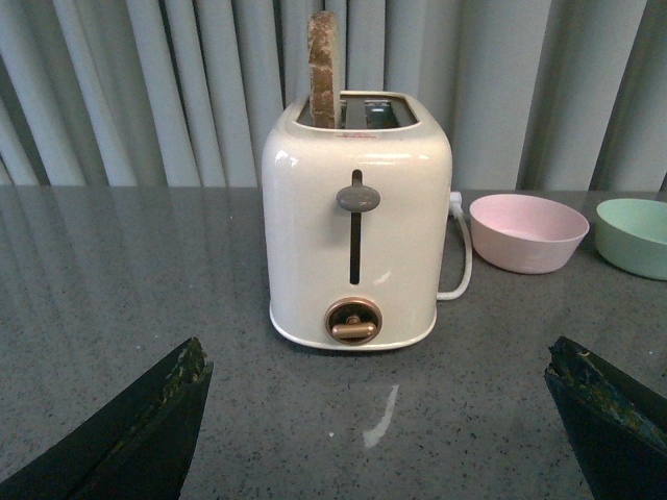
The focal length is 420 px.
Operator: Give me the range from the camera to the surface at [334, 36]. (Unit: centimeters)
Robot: 29.0
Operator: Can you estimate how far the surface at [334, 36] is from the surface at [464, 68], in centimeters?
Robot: 33.6
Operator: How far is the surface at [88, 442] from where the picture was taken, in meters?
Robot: 0.066
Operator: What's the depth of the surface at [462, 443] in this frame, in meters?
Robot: 0.248
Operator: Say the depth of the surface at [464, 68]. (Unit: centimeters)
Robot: 55.8
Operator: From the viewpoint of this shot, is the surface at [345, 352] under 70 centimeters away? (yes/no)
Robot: Yes
